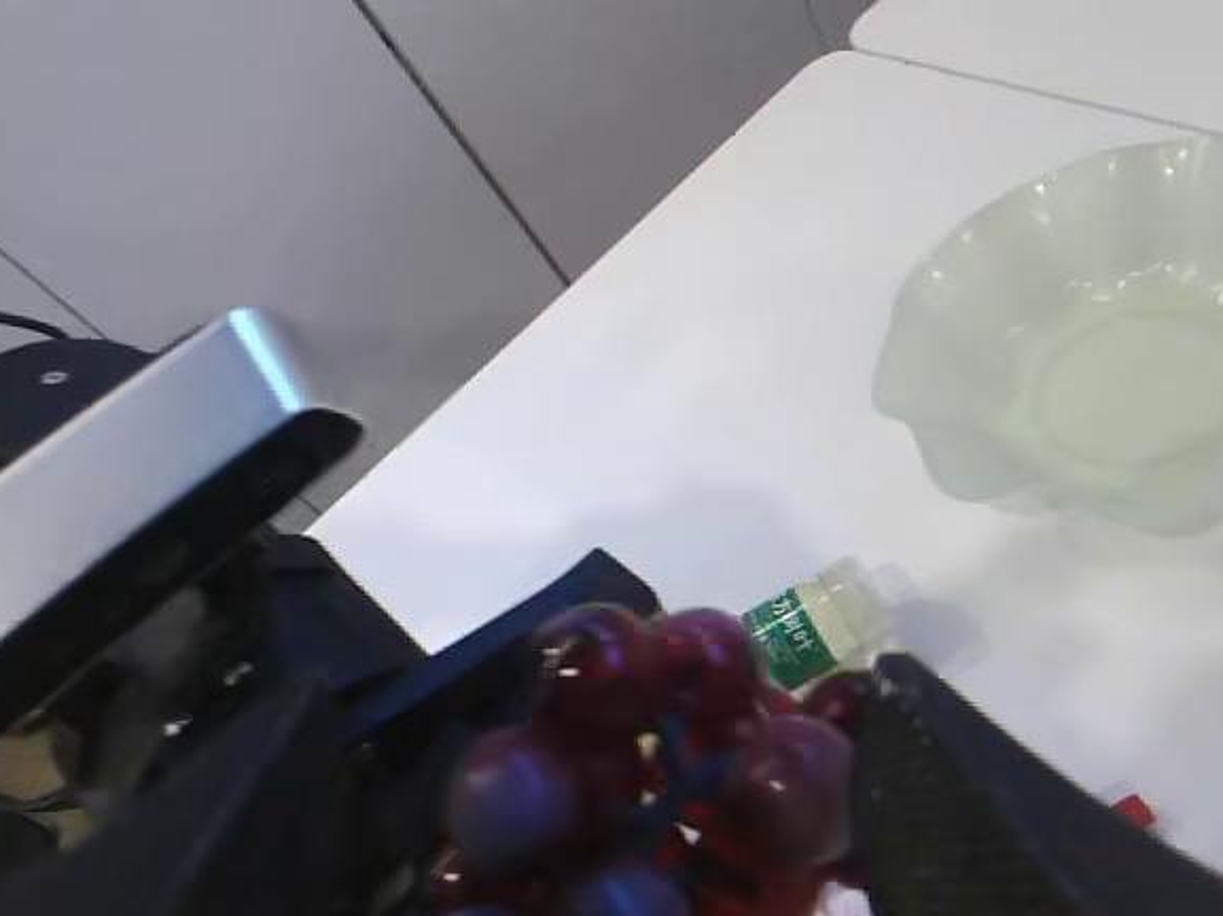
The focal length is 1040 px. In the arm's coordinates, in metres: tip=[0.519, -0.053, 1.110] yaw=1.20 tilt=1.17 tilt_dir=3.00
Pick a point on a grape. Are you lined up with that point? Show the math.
Grape: pixel (643, 783)
Where the gripper would land if lowered vertically: (697, 779)
Gap right in the picture ≈ -0.008 m
Gap up in the picture ≈ 0.000 m
Picture right, in the arm's axes = (cos(yaw), sin(yaw)) = (cos(1.20), sin(1.20)) = (0.362, 0.932)
Picture up, in the arm's axes = (-sin(yaw), cos(yaw)) = (-0.932, 0.362)
Move = gap right × picture right + gap up × picture up = -0.008 × (0.362, 0.932) + 0.000 × (-0.932, 0.362) = (-0.003, -0.007) m
New position = tip + move = (0.519, -0.053) + (-0.003, -0.007) = (0.516, -0.060) m
Distance to move = √((-0.003)² + (-0.007)²) = 0.008 m
Lined up (within 0.02 m)? 0.008 < 0.02, so yes
